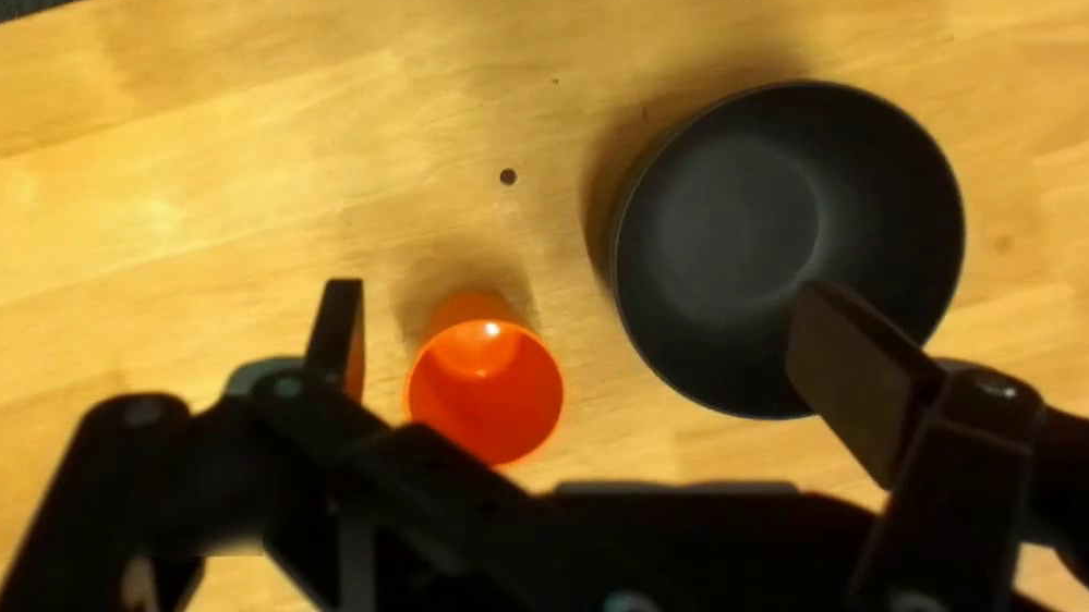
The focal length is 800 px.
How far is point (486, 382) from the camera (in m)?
0.471
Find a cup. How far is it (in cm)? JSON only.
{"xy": [485, 388], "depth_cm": 46.9}
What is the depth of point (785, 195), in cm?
45.0
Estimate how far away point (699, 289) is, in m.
0.462
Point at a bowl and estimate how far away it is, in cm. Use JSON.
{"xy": [737, 221], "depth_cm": 45.4}
